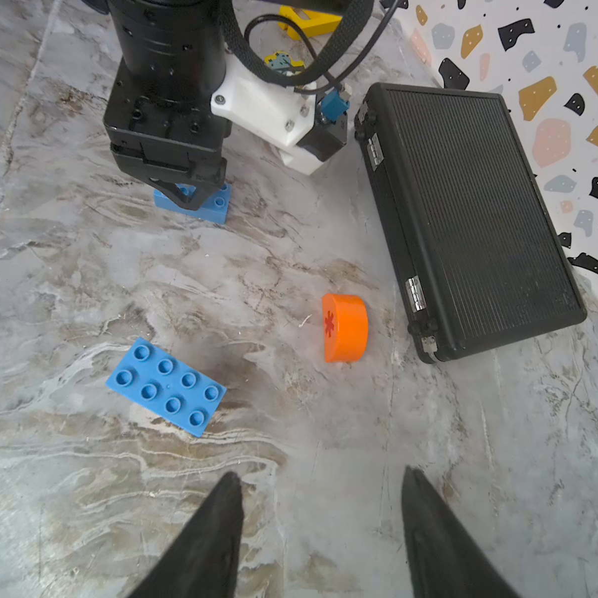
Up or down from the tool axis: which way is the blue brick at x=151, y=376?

down

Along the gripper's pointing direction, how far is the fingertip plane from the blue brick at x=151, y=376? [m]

0.102

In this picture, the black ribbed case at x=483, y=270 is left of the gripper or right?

right

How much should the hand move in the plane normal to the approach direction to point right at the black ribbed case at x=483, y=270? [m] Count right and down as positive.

(0.164, 0.047)

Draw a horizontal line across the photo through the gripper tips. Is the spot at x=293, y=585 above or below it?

below

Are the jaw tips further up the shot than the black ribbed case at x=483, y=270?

no

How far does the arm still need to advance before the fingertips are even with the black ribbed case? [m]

0.266

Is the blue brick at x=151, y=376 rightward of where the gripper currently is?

no

